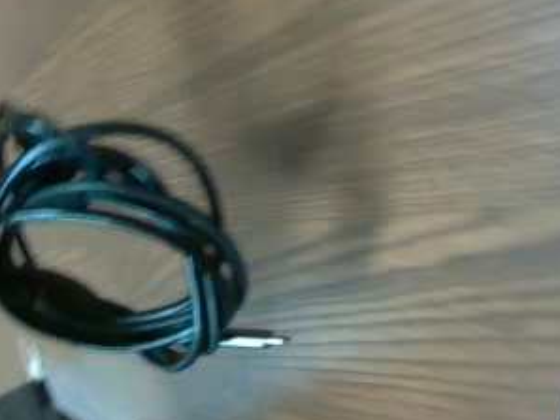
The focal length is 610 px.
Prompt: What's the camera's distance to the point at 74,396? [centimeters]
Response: 83.2 centimeters

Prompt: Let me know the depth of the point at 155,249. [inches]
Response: 17.4 inches

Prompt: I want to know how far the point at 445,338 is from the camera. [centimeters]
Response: 25.0 centimeters

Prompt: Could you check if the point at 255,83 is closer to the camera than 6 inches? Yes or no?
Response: no

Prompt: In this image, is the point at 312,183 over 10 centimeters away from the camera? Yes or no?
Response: yes

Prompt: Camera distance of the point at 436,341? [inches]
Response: 10.0 inches

